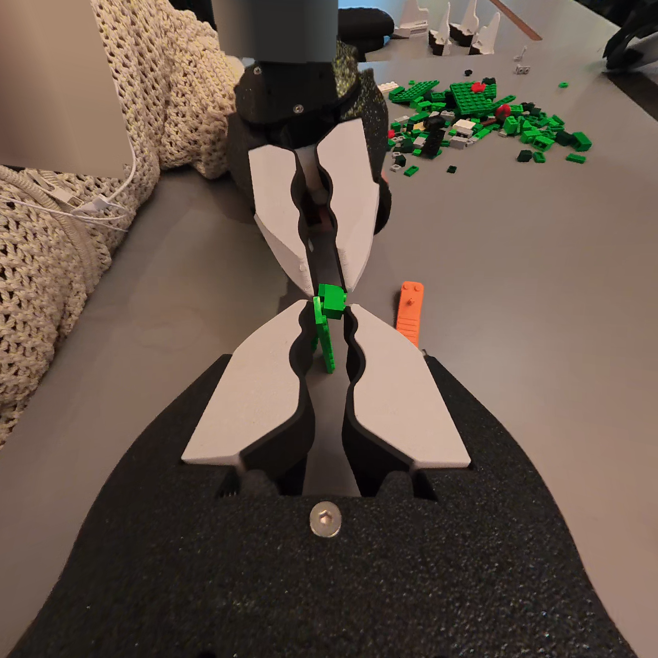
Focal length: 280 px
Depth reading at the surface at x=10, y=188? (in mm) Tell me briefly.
The depth is 159 millimetres.

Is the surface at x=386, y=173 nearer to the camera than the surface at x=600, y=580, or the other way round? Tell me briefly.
The surface at x=600, y=580 is nearer the lens.

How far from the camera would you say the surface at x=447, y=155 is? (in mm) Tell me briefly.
305 millimetres or so.

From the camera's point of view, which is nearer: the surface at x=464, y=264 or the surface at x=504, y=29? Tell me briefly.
The surface at x=464, y=264 is nearer.

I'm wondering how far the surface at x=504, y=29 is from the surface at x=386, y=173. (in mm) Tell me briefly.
approx 618 millimetres

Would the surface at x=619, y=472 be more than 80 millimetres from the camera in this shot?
yes

